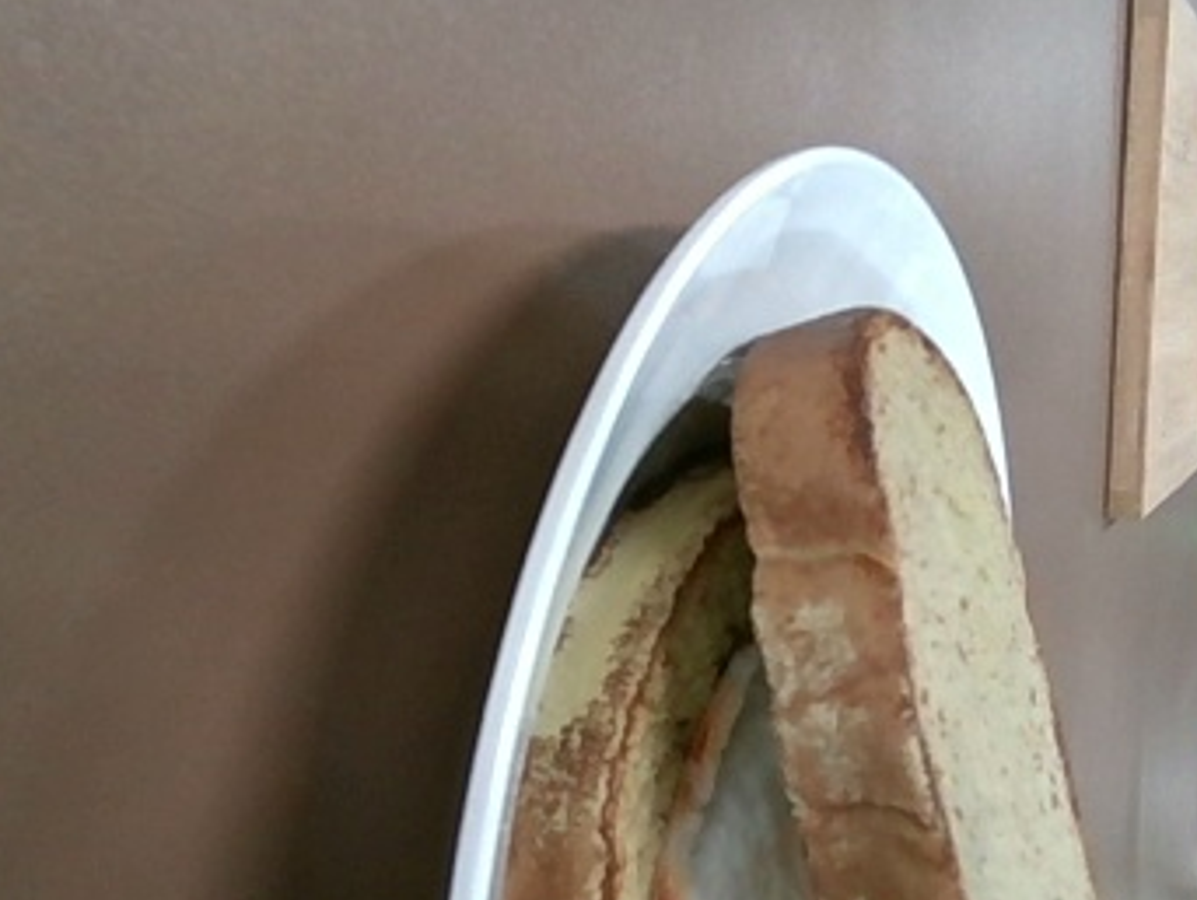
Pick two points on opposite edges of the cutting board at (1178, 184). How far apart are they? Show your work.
Actual size ≈ 23.7 cm
Edge pixels: (1165, 494), (1186, 4)
Size in pixels = sqrt((1186 - 1165)^2 + (494 - 4)^2) = 490 px
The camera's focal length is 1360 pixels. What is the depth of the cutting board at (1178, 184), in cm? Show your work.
Depth = focal length * actual size / size in pixels = 1360 * 23.7 / 490 = 65.8 cm
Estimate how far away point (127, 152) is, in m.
0.123
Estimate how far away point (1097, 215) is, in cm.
55.8
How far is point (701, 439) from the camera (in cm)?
20.8
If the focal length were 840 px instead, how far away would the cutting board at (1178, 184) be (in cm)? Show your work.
Depth = focal length * actual size / size in pixels = 840 * 23.7 / 490 = 40.6 cm
